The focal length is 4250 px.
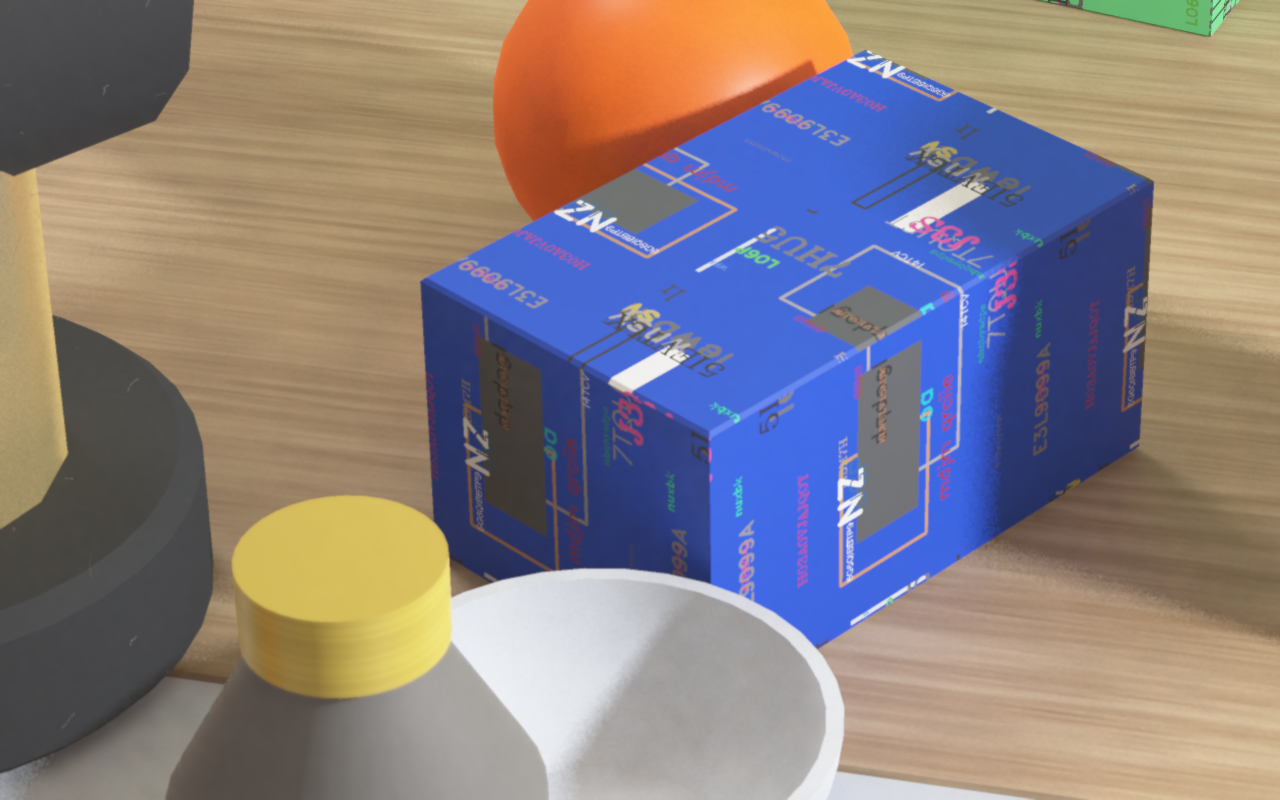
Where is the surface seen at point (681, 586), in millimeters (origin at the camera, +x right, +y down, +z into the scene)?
(7, 33, 754)

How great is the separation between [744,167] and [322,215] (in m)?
0.141

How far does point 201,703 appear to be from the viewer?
0.785 m

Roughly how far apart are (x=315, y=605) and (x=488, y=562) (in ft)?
0.749

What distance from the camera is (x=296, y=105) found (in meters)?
0.966

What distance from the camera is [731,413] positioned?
746 mm

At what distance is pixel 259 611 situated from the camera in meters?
0.581

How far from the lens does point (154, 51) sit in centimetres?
73.3

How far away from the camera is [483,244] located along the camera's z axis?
3.000ft

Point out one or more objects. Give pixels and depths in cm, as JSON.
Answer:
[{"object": "box", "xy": [795, 351], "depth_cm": 76.2}]

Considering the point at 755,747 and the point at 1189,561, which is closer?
the point at 755,747

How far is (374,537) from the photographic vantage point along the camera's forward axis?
593mm

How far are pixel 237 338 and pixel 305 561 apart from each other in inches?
11.85

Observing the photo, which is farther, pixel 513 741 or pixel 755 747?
pixel 755 747

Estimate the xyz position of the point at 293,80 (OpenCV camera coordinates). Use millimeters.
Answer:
(-80, -73, 976)

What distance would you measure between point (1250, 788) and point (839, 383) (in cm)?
10.3

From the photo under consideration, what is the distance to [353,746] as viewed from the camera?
0.587m

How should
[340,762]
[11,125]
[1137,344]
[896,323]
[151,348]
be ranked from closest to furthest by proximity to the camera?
[340,762], [11,125], [896,323], [1137,344], [151,348]
